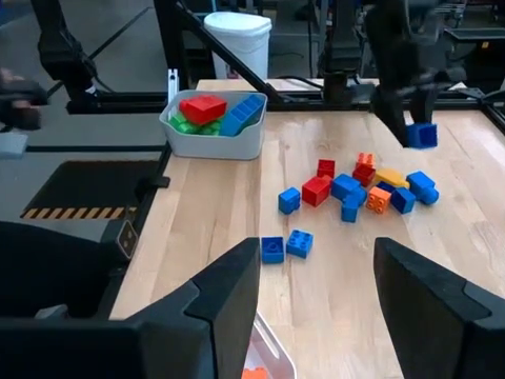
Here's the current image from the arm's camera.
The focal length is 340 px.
Which is the more distant of the red block located at (x=202, y=108) and the small orange block located at (x=380, y=196)?
the red block

Judging by the image, how wide do you think the red block located at (x=202, y=108) is, in mm?
approximately 86 millimeters

